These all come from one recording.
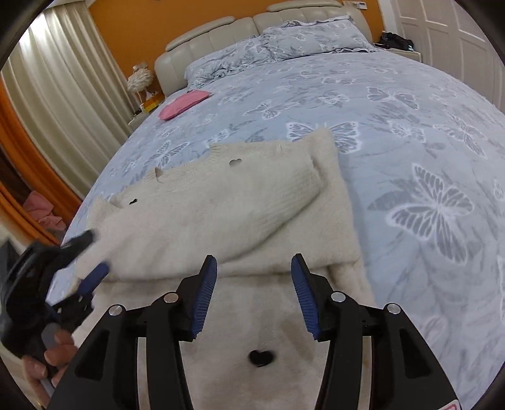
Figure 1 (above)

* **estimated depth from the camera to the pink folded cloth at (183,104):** 67.2 centimeters
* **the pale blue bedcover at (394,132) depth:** 22.6 centimeters
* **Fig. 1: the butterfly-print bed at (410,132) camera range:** 21.5 centimeters
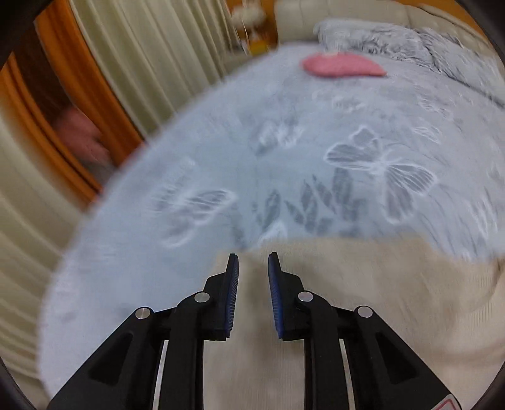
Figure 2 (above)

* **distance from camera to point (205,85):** 110.6 centimeters
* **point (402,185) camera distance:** 14.4 centimeters
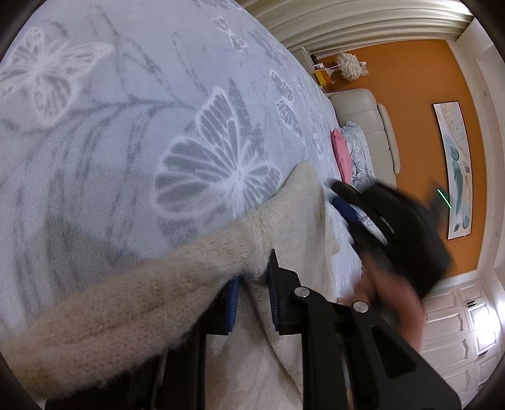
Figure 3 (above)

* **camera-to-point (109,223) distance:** 6.5 centimeters
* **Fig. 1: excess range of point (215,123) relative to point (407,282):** 33.4 centimeters
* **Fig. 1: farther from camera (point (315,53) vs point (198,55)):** Point (198,55)
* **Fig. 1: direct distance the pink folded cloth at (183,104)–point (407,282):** 85.3 centimeters
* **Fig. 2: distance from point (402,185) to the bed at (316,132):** 11.7 centimeters
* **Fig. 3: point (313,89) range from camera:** 63.2 centimeters
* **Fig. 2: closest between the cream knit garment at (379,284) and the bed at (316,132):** The cream knit garment
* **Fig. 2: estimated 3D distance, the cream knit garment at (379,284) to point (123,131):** 109.3 centimeters
